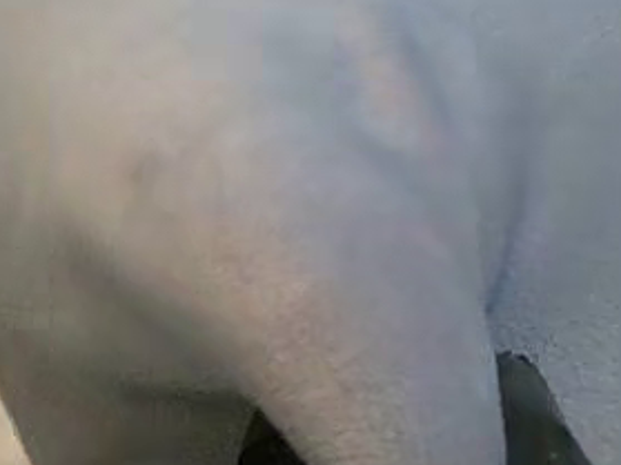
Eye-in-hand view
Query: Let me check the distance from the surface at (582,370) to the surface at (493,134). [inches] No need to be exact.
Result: 1in
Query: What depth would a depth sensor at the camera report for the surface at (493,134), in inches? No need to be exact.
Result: 4in
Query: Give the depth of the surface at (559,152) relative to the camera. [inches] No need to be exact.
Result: 5in
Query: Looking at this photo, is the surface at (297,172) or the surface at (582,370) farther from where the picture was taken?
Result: The surface at (582,370)
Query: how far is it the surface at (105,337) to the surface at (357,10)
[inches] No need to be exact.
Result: 2in
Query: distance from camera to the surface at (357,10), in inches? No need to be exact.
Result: 4in
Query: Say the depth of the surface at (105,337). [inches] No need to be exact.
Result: 3in
